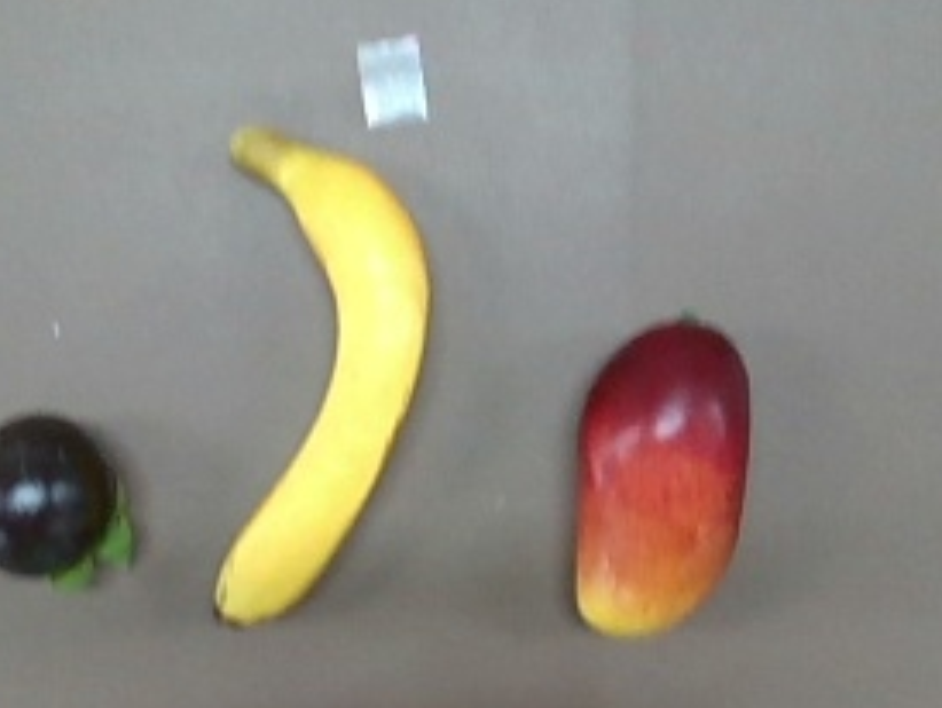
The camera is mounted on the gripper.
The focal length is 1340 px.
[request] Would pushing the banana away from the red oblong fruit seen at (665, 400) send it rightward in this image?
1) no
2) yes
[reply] 1) no
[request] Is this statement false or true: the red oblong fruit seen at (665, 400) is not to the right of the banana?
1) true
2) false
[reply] 2) false
